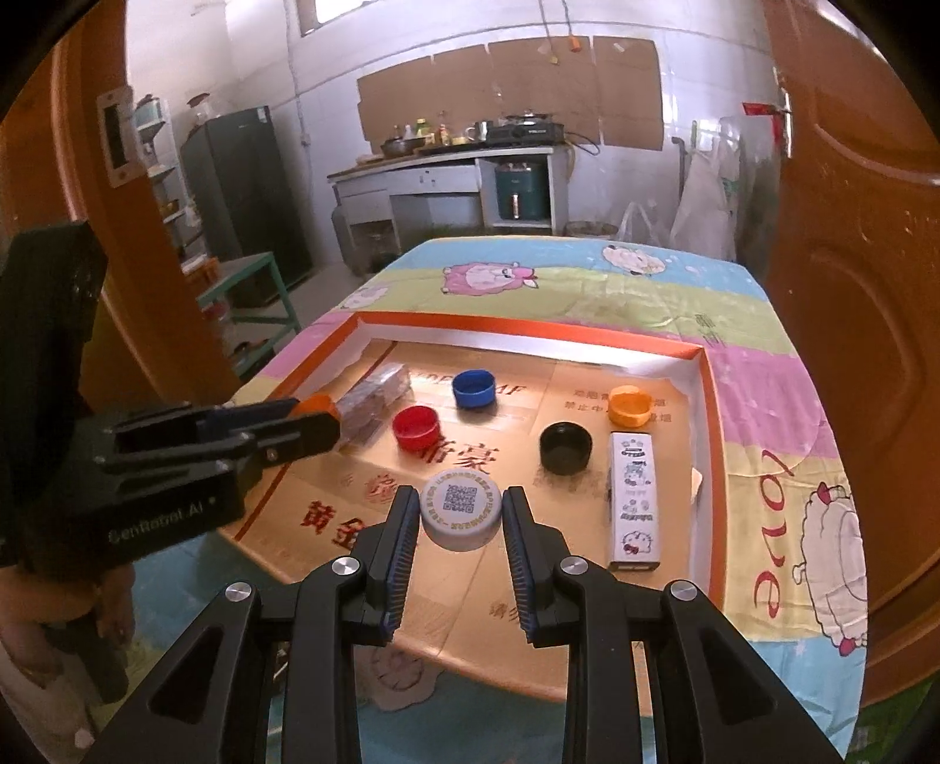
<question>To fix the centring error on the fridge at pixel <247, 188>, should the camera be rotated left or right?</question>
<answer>left</answer>
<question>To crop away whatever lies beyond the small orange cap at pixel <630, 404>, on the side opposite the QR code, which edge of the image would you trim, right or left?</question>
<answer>right</answer>
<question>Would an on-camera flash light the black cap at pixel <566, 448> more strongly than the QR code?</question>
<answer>no</answer>
